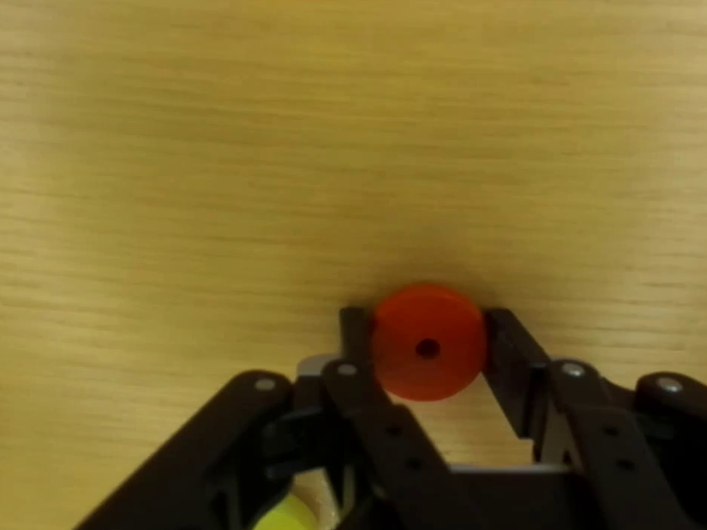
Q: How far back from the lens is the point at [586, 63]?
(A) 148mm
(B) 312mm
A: A
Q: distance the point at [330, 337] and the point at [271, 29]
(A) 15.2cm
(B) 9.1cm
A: B
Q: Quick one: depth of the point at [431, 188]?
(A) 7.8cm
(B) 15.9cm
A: B
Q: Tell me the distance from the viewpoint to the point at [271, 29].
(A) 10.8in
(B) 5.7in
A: B
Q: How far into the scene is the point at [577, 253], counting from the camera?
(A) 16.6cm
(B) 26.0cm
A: A
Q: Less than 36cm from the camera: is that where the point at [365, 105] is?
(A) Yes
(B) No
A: A
